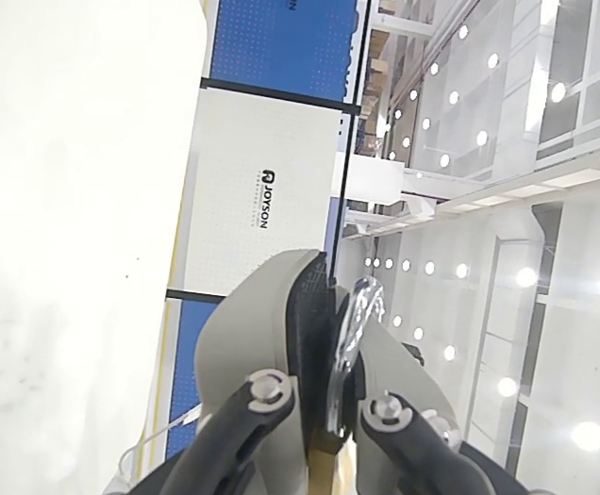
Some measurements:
Prompt: Between the spot at pixel [67, 151] and the spot at pixel [366, 223], how far is it?
A: 21.5m
B: 5.3m
C: 10.7m
Response: C

Prompt: Estimate depth: the spot at pixel [94, 191].
A: 0.8m
B: 1.6m
C: 0.2m
D: 0.4m
Response: D

Prompt: How far into the scene is the spot at pixel [593, 370], counting from the camera?
A: 3.6m
B: 6.7m
C: 2.0m
Response: B

Prompt: quick q: the spot at pixel [416, 154] under 20m from the cam?
A: Yes
B: No
Response: A

Prompt: What's the extra depth of the spot at pixel [366, 223] beyond the spot at pixel [231, 268]?
A: 7.6m
B: 11.1m
C: 16.1m
D: 5.3m
Response: A

Prompt: Please compute the straight-line distance between the spot at pixel [258, 50] and the spot at pixel [416, 154].
A: 7.8m
B: 11.5m
Response: A

Prompt: Find the distance between the spot at pixel [67, 151] and the camera. Round it.
Response: 0.3m

